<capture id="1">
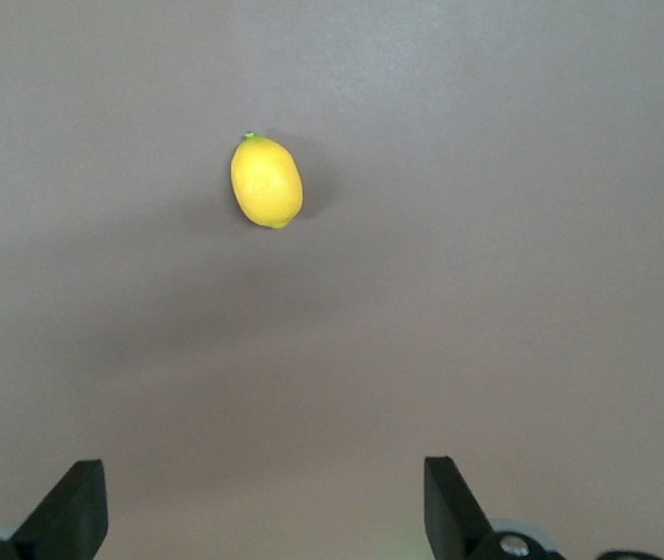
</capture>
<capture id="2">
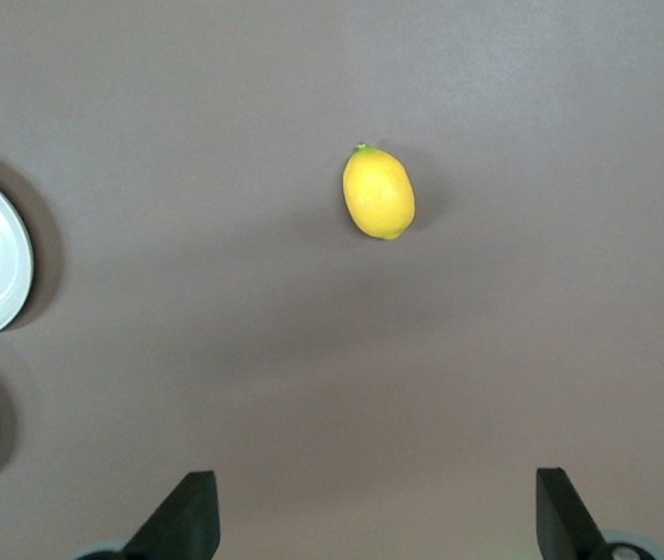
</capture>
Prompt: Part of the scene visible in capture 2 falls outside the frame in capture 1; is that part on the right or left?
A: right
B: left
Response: B

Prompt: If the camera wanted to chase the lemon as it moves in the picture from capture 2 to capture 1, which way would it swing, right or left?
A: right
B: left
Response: B

